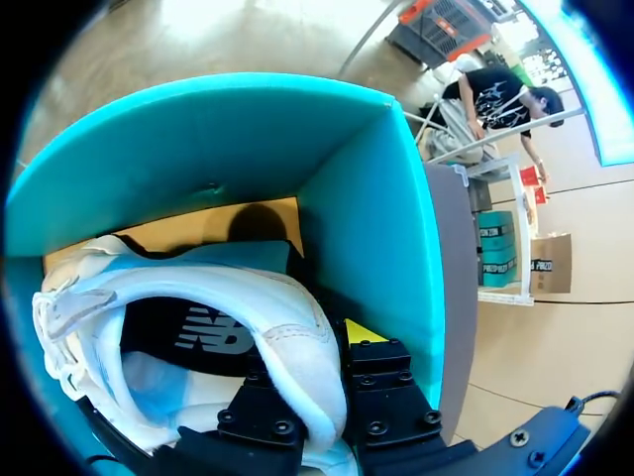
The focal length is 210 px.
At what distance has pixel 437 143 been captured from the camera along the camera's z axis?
1087 mm

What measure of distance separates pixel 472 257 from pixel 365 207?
33.2 cm

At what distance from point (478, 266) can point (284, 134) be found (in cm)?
136.9

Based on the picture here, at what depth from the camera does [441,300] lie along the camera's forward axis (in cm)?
6.6

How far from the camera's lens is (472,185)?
1045 mm

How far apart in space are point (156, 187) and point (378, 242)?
12.0 centimetres

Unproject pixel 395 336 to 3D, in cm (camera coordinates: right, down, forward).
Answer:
(2.9, 4.1, 8.4)

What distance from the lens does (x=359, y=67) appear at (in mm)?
1262

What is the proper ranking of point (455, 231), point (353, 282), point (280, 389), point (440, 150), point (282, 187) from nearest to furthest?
point (280, 389), point (353, 282), point (282, 187), point (455, 231), point (440, 150)

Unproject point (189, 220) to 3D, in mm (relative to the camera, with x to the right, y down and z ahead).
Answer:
(-119, -20, 146)

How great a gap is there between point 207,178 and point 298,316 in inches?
3.44

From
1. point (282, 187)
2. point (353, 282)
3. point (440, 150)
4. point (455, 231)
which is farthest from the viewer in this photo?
point (440, 150)

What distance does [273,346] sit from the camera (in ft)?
0.211

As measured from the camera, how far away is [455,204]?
301 millimetres

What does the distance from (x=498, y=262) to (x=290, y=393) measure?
4.322 ft

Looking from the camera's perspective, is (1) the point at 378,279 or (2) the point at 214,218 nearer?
(1) the point at 378,279

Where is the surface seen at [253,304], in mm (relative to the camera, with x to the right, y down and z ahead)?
(-29, 23, 73)

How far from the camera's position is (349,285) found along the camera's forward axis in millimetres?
118

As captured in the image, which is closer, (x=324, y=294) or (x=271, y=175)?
(x=271, y=175)

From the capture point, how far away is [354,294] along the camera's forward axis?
4.51 inches

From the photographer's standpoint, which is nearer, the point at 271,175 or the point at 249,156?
the point at 249,156

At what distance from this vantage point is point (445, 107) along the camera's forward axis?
92.7cm

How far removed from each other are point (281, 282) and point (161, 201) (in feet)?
0.330
